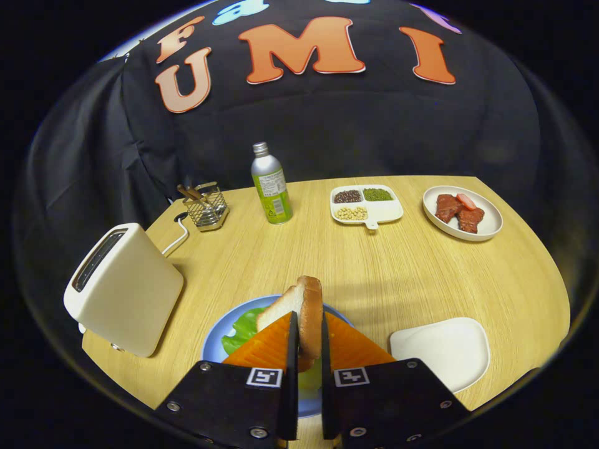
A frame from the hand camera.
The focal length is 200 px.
The range from the camera to the spot at <175, 189> is 94cm.
For the spot at <269, 287> versus the spot at <442, 106>, the deeper object is the spot at <442, 106>.
Judging by eye, the spot at <414, 114> is 48cm from the camera.
Looking through the camera, the spot at <199, 298> is about 31cm away.
